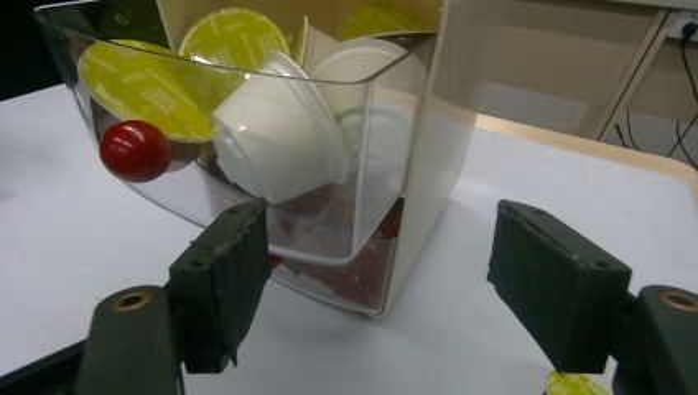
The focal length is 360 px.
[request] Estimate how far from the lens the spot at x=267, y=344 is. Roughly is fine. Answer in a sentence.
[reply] The camera's distance to the spot at x=267, y=344 comes out to 8 inches.
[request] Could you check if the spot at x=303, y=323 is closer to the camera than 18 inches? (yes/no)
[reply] Yes
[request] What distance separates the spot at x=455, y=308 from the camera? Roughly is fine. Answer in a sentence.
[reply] The distance between the lens and the spot at x=455, y=308 is 9 inches.
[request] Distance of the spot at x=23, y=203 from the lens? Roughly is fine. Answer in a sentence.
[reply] The camera is separated from the spot at x=23, y=203 by 11 inches.
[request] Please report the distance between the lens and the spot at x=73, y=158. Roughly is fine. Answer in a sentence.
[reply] Seen from the camera, the spot at x=73, y=158 lies at a depth of 13 inches.
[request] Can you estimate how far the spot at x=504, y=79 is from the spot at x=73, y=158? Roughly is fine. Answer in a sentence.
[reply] Between the spot at x=73, y=158 and the spot at x=504, y=79, the distance is 62 inches.
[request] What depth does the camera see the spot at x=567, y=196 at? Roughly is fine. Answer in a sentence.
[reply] In this image, the depth of the spot at x=567, y=196 is roughly 13 inches.
